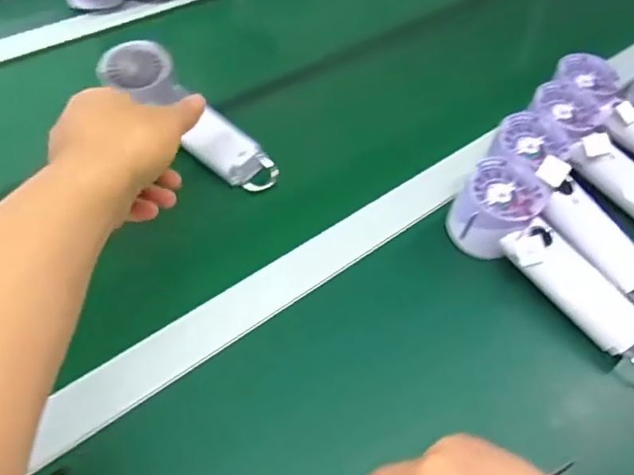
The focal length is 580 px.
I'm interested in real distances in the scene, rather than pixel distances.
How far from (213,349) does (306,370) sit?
163 mm

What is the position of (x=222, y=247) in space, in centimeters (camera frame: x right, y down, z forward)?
(-9.9, 1.0, 62.6)

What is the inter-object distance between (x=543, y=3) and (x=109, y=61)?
76.7 cm

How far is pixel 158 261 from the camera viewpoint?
1.906 ft

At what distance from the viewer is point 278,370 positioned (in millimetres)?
586

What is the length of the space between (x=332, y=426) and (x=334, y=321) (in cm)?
10.0

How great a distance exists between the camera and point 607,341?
0.412 metres

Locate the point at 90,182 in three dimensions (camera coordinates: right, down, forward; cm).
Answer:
(-11.8, -2.9, 31.3)

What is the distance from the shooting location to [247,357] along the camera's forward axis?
1.925 ft

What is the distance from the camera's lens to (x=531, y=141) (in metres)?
0.498

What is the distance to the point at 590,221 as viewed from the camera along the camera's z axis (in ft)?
1.524

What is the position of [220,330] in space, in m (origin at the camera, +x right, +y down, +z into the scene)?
(-0.073, 0.070, 0.452)

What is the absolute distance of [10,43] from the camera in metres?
0.745

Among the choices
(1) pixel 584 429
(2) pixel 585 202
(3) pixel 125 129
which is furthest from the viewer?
(1) pixel 584 429

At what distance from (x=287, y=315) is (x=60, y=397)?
0.232m

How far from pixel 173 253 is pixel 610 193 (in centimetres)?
42.1

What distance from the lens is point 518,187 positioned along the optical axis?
464 millimetres

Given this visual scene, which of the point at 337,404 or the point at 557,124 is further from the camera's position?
the point at 337,404

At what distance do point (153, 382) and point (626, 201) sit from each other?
0.424m

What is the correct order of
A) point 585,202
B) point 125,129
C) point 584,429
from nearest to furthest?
point 125,129
point 585,202
point 584,429

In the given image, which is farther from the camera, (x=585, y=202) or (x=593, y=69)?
(x=593, y=69)

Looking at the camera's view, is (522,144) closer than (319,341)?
Yes

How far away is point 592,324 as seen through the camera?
16.43 inches
